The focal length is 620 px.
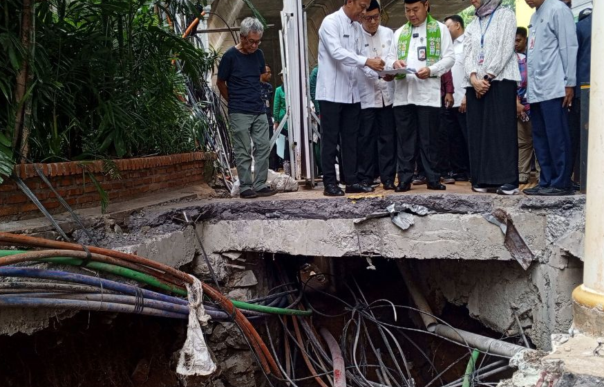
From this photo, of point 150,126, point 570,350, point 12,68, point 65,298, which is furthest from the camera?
point 150,126

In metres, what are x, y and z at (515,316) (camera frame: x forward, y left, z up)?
(4.57, -1.54, -0.89)

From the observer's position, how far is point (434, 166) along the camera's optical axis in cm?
511

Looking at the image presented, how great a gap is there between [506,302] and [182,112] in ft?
11.1

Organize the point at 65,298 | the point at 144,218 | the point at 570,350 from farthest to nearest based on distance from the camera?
the point at 144,218
the point at 65,298
the point at 570,350

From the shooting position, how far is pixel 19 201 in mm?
3587

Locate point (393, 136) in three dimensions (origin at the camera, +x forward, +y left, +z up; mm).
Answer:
(5261, -767, 476)

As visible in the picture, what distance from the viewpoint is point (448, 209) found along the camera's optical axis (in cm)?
435

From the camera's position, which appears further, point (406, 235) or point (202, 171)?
point (202, 171)

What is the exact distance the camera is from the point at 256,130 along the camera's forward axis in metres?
5.29

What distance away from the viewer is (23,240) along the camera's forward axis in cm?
286

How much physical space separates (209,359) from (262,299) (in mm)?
1490

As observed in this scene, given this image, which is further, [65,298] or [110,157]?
[110,157]

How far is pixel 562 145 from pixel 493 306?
4.37 feet

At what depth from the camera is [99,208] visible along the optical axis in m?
4.29

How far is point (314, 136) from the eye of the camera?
20.5ft

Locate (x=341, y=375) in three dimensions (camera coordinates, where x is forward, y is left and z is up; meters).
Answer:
(4.95, -0.31, -1.44)

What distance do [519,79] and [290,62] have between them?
7.13 feet

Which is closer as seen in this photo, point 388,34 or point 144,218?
point 144,218

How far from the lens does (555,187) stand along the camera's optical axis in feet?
14.0

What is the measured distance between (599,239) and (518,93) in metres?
3.47

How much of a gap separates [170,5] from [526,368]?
16.5 ft

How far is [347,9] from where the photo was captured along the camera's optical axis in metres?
5.05
